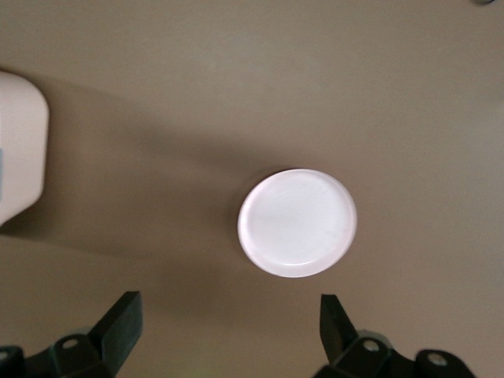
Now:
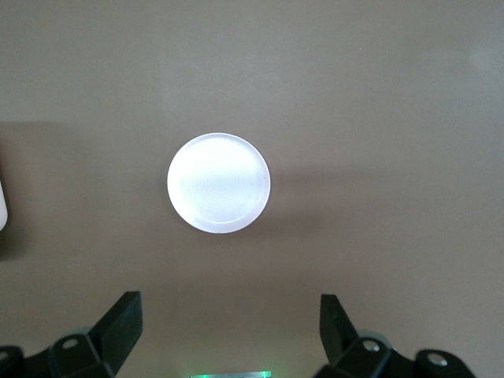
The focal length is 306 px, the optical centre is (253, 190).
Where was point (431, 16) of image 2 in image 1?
out of view
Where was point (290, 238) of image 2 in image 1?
[345, 296]
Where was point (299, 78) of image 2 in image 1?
[418, 138]
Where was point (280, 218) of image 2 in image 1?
[343, 274]
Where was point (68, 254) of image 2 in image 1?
[98, 250]
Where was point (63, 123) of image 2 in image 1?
[142, 105]
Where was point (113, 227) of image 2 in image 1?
[160, 235]
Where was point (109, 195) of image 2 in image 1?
[167, 200]
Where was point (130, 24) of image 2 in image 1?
[261, 18]
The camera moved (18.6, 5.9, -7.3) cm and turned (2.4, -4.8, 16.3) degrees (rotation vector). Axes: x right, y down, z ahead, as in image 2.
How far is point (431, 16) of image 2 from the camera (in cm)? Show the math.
Same point in image 1: out of view, so can't triangulate
Depth ≈ 51.3 cm
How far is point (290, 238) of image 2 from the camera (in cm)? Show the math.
Same point in image 1: (345, 296)
Lens distortion: small
Corrected for the turn = (345, 296) rotated by (-2.4, 4.8, -16.3) degrees = (405, 279)
Parallax in x = 405 − 290 = 115 px
Pixels from centre = 405 − 253 = 152 px
Depth = (focal length × move right − pixels from centre × move ahead) / parallax = (306 × 18.6 − 152 × (-7.3)) / 115 = (5691.6 − (-1109.6)) / 115 = 6801.2 / 115 = 59.1 cm
